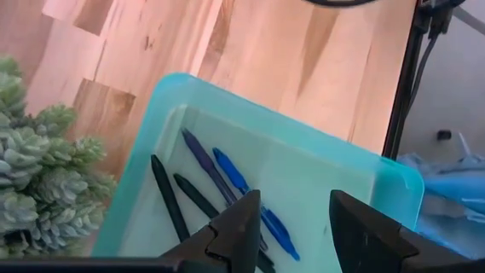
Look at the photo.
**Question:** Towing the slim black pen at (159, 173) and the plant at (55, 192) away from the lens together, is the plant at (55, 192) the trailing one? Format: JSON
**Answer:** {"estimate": "yes"}

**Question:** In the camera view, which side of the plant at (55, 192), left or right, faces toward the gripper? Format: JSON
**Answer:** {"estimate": "right"}

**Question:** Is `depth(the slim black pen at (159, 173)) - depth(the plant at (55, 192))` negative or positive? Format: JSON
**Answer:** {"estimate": "positive"}

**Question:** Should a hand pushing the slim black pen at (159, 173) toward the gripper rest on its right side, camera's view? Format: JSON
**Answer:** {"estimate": "no"}

